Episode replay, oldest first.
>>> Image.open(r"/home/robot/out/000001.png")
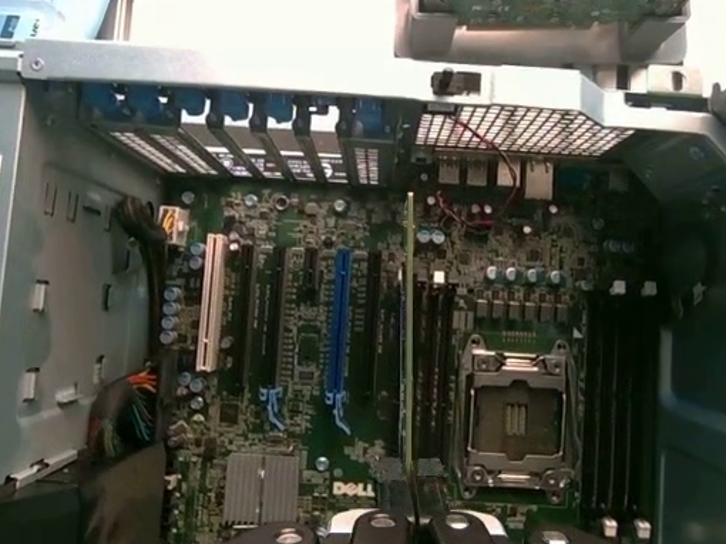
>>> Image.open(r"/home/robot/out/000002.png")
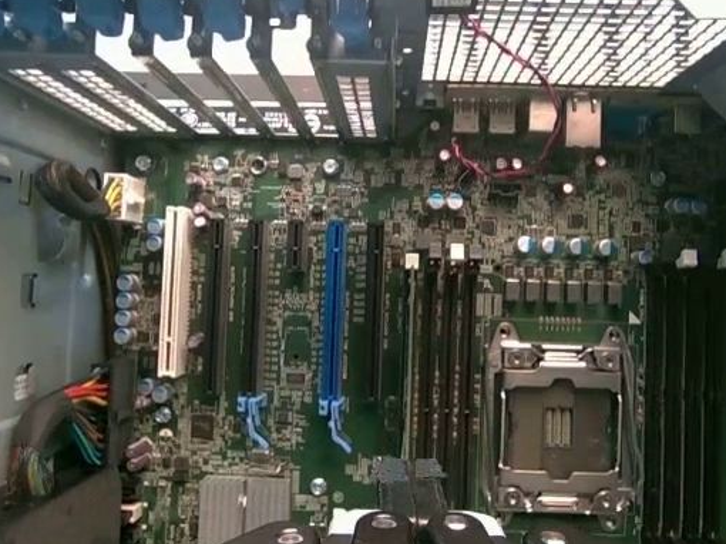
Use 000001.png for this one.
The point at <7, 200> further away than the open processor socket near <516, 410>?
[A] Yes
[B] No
B
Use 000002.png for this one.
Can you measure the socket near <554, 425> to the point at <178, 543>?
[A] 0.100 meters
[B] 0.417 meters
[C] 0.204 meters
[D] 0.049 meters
C
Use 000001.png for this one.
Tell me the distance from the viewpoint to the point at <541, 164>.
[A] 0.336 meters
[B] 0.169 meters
A
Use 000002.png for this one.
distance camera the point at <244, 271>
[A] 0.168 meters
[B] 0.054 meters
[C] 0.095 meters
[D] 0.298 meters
D
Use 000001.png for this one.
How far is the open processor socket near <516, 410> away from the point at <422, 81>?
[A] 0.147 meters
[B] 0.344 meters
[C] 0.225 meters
C
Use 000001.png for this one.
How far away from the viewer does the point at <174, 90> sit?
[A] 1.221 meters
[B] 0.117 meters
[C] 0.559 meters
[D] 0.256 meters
D
